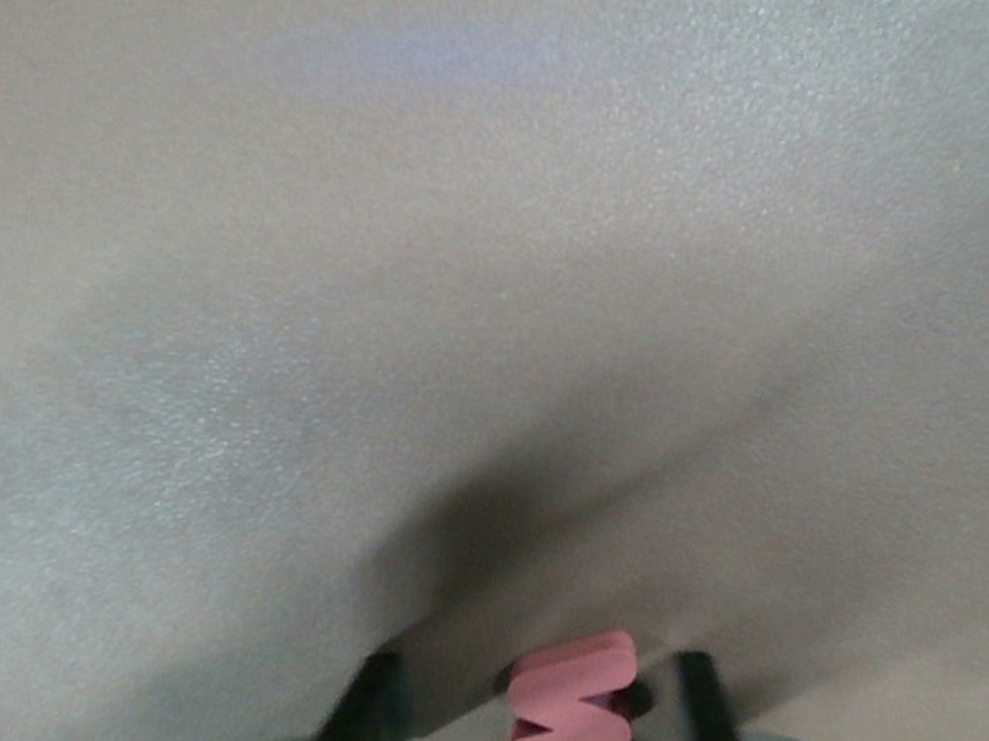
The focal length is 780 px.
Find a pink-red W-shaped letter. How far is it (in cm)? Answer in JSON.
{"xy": [575, 725], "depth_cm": 14.7}
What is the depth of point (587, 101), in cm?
12.9
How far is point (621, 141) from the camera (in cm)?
13.0
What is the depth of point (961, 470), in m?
0.14
